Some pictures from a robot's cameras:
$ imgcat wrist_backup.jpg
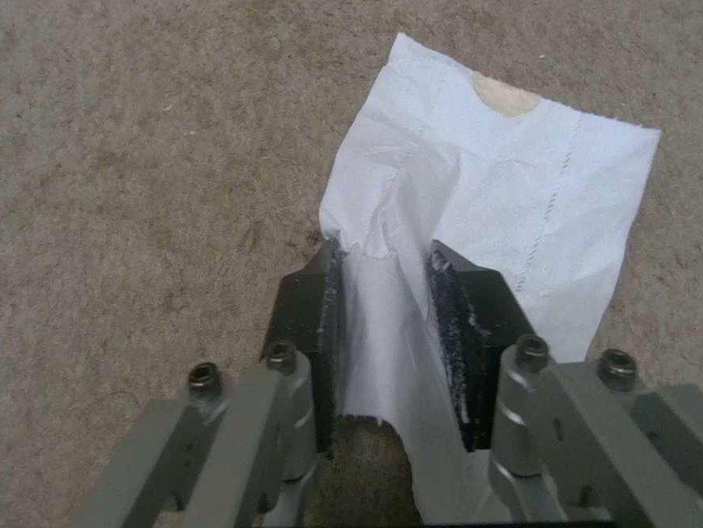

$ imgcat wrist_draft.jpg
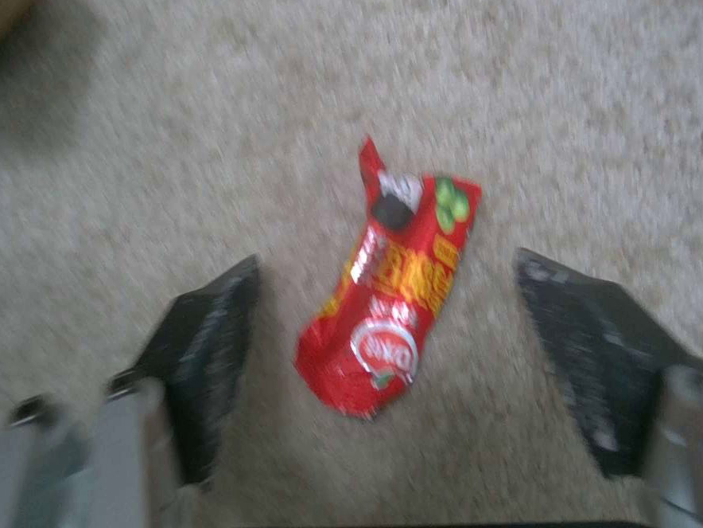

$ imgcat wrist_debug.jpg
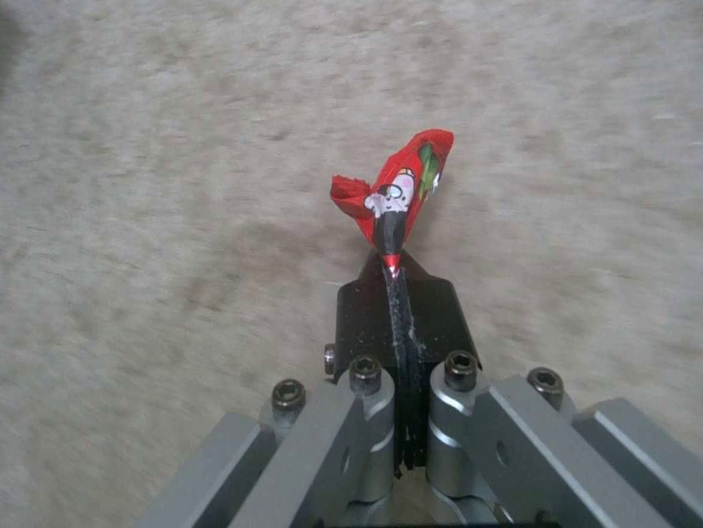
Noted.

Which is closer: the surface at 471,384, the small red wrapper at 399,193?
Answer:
surface at 471,384
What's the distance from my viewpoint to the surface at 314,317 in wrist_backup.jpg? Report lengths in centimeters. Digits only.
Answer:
9.8
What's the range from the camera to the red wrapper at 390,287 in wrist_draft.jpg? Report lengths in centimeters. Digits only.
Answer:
12.0
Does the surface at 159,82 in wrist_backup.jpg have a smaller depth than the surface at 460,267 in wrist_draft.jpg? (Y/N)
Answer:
N
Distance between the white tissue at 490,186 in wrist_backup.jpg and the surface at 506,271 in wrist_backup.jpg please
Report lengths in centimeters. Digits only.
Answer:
2.4
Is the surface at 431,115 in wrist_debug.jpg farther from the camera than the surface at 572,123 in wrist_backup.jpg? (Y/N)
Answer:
Y
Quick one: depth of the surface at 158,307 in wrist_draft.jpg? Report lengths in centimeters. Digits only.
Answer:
13.4
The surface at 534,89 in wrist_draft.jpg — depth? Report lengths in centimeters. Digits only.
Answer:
16.3
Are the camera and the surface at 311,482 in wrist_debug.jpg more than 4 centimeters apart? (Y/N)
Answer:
Y
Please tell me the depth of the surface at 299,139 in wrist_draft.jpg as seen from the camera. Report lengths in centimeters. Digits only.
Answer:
15.6
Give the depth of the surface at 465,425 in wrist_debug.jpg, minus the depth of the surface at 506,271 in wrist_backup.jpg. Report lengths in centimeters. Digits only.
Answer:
-4.4
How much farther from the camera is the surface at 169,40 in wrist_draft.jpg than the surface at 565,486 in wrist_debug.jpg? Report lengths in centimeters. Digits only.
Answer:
11.1
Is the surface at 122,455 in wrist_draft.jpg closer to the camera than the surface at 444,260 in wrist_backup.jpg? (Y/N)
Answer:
Y
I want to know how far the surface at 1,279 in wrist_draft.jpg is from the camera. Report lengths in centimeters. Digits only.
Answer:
13.7
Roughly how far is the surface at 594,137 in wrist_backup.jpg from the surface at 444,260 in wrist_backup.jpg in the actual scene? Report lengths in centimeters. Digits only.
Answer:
7.4
